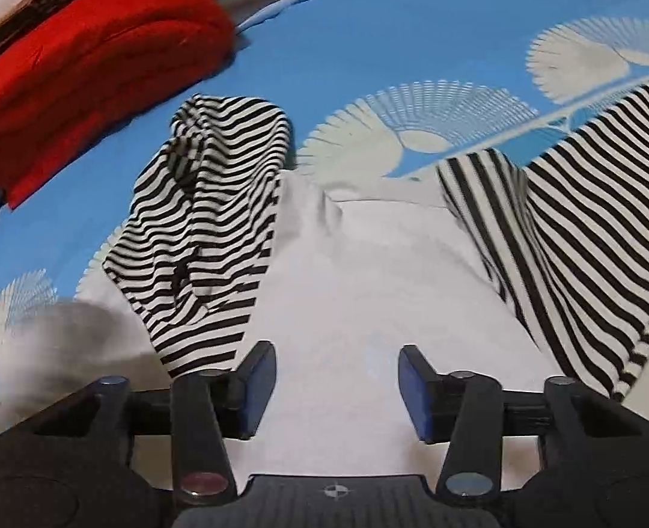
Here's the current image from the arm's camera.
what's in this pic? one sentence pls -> A two-jawed gripper is held over a white garment with black-and-white striped sleeves, laid out on a patterned cloth with a folded red cloth at the upper left.
Please tell me whether point (182,32) or point (636,365) is farther from the camera. -> The more distant is point (182,32).
distance from camera to the folded red blanket located at (101,61), in inches? -> Roughly 23.9 inches from the viewpoint.
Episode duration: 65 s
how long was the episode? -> The episode was 65 seconds long.
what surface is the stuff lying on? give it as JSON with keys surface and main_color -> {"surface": "patterned fabric, like a bedsheet", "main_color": "blue"}
How much more distant from the viewpoint is point (617,27) than point (632,269), in inches? -> Point (617,27) sits 5.7 inches further back.
Please tell me the depth of the blue patterned bedsheet located at (432,19) as seen from the camera. (in inches) -> That's 21.2 inches.
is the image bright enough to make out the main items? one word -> Yes
